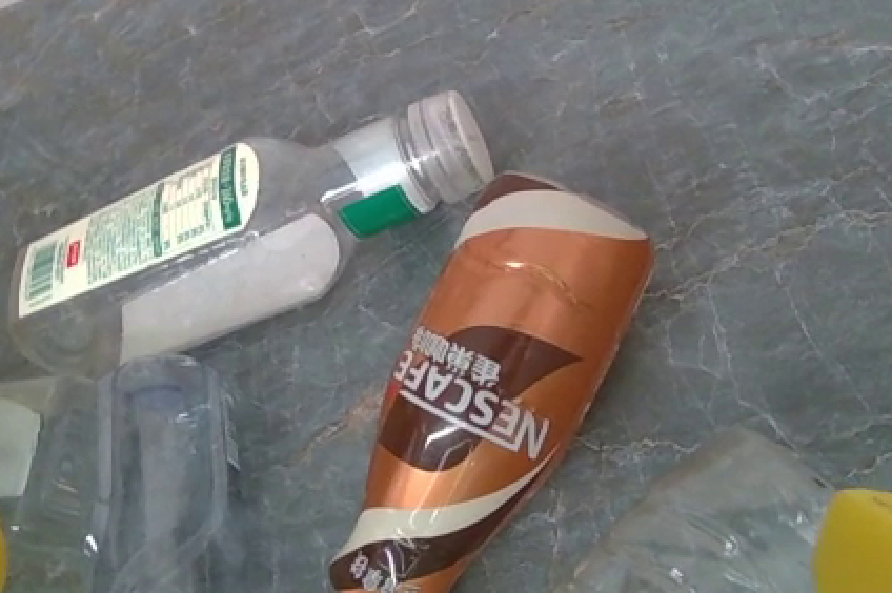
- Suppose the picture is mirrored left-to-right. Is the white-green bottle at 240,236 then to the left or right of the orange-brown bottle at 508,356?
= right
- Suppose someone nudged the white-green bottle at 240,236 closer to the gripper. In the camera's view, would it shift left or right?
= right
